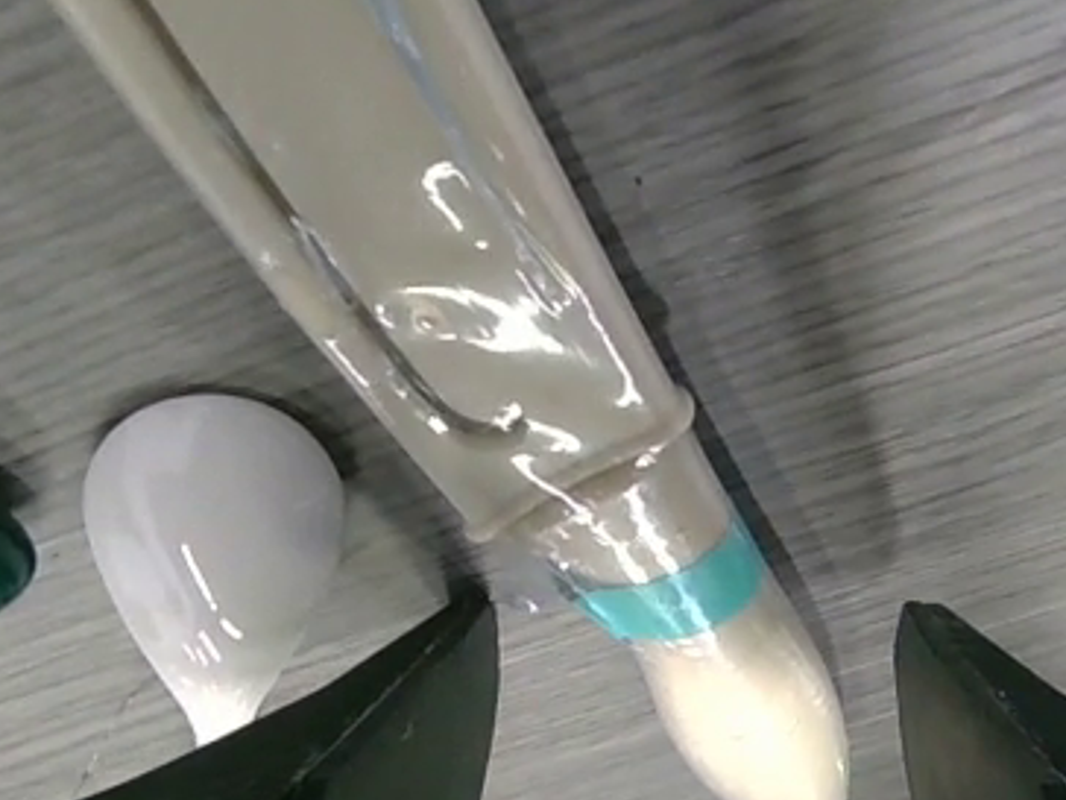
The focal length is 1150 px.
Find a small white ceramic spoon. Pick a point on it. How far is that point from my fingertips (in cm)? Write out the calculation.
Where the fingertips would meet: at (685, 618), depth ≈ 14.9 cm
Small white ceramic spoon: at (212, 493), depth ≈ 11.4 cm
Ahead = object depth − fingertip depth = 11.4 − 14.9 = -3.5 cm
Right of the fingertips ≈ -4.7 cm
Down from the fingertips ≈ -1.7 cm
Straight-line distance = √(ahead² + right² + down²) = √((-3.5)² + (-4.7)² + (-1.7)²) = 6.1 cm
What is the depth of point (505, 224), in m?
0.091
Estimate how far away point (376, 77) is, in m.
0.081
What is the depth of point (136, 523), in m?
0.113
